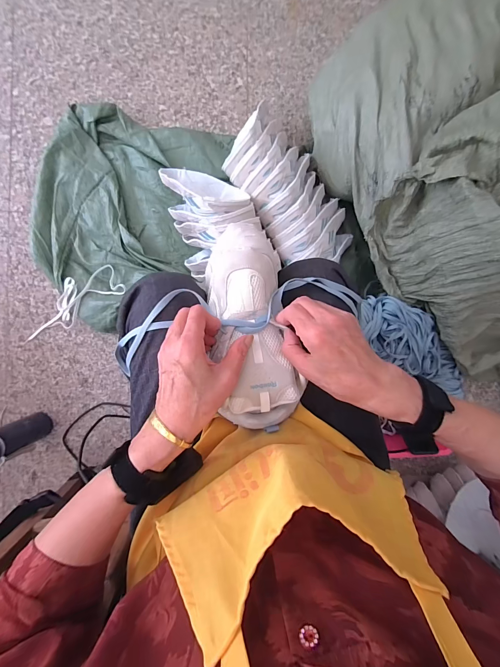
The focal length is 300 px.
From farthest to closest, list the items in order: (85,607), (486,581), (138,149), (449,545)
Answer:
1. (138,149)
2. (85,607)
3. (449,545)
4. (486,581)

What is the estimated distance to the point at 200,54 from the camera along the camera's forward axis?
2.725 ft

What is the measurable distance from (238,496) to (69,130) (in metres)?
0.921

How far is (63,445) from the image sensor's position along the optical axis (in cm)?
75.6

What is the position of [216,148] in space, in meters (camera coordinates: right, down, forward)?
(-0.091, -0.501, 0.812)

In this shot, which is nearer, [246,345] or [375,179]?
[246,345]

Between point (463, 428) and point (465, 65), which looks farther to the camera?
point (465, 65)

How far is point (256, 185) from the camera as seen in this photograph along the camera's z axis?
718 mm

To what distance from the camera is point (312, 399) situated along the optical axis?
0.399 meters

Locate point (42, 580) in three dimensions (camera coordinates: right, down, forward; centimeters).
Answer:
(-17.2, 20.4, 24.9)

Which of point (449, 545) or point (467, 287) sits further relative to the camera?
point (467, 287)

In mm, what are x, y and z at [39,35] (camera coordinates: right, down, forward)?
(-550, -780, 785)

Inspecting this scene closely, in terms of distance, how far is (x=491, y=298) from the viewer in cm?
62.2

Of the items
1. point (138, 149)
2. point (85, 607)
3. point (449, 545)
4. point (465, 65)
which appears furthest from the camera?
point (138, 149)

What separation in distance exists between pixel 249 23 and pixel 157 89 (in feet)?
1.072

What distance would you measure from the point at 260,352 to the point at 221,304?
8.5 cm

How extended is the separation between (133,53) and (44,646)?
116.2 centimetres

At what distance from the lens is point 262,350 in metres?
0.347

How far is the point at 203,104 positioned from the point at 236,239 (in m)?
0.680

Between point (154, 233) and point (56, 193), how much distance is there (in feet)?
0.833

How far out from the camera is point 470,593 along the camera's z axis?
0.701 feet

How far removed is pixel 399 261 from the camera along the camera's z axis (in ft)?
2.186

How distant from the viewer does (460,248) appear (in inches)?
22.34
